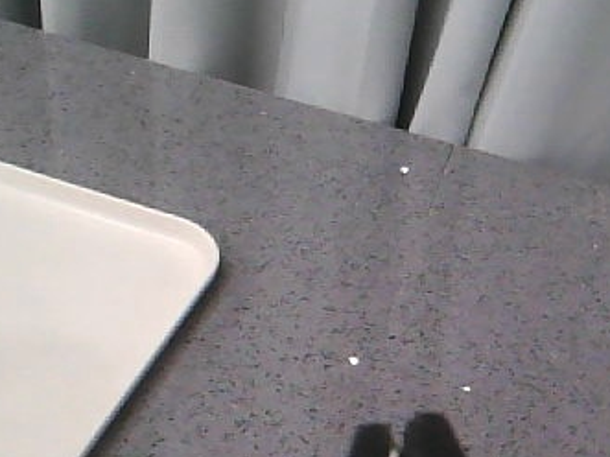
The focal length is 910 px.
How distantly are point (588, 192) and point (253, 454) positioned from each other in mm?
321

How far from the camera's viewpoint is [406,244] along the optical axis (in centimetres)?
53.6

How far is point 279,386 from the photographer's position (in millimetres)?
435

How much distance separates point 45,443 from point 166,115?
0.279m

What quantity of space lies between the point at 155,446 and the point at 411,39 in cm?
34.8

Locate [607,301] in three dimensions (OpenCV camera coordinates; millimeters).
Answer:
(175, 42, 513)

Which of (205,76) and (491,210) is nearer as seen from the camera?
(491,210)

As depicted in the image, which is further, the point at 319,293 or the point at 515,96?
the point at 515,96

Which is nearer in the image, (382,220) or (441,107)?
(382,220)

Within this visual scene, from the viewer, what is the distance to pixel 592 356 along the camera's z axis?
1.558 ft

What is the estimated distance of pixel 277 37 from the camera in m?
0.668

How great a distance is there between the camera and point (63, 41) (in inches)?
26.67

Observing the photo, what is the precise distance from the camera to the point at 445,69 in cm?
61.1

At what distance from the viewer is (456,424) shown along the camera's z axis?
42.8 cm

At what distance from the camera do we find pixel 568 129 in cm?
62.6

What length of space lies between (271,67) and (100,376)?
1.066 ft

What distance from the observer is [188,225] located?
19.73 inches

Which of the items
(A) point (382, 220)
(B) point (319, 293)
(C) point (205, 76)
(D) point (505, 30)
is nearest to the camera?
(B) point (319, 293)

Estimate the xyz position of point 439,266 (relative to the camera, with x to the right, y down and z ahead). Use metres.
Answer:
(0.078, 0.022, 0.523)

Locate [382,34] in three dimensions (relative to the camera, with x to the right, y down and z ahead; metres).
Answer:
(0.052, -0.130, 0.609)

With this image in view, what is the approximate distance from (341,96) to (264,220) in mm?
151

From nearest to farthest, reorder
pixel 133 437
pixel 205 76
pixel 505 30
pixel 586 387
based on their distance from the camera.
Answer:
pixel 133 437
pixel 586 387
pixel 505 30
pixel 205 76

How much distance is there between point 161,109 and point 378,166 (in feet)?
0.495
